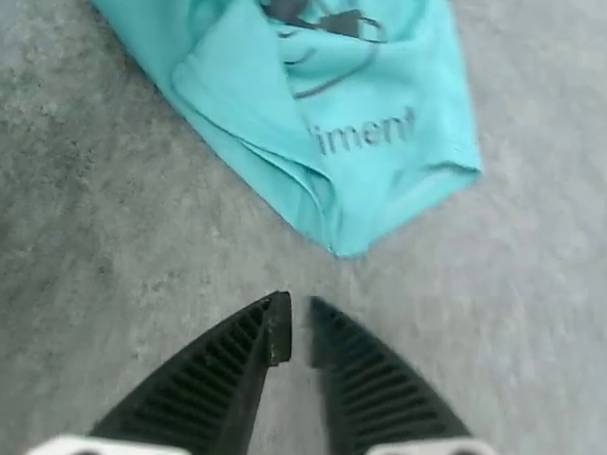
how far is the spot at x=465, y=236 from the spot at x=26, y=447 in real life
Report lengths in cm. About 27.9cm apart.
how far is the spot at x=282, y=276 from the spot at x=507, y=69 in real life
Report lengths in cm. About 20.8cm apart.
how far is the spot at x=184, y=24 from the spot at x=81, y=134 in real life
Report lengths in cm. About 7.4cm apart.
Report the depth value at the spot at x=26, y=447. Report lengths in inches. Estimated at 9.2in.
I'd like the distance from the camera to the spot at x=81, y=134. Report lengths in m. 0.232m from the camera.
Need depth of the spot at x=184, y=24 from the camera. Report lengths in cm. That's 22.4cm.
